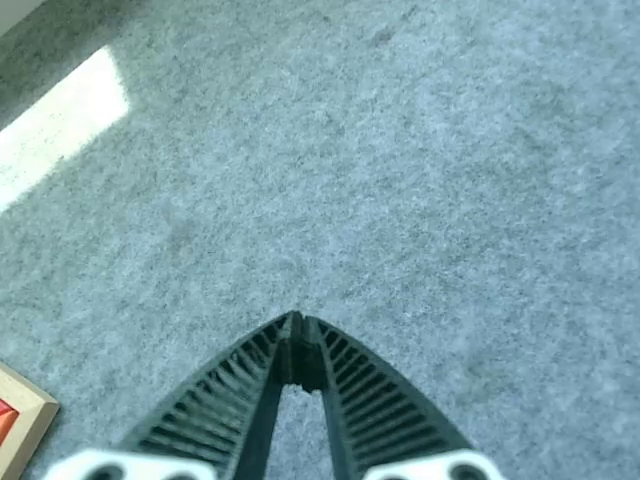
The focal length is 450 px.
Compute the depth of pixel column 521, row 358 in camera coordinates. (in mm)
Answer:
151 mm.
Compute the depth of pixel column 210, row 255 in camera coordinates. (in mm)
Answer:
205 mm.
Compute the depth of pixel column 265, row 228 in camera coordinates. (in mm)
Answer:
202 mm.
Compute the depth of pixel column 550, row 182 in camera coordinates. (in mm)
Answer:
172 mm.
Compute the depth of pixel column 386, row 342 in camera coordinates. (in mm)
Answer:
165 mm.
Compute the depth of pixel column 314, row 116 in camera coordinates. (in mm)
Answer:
221 mm.
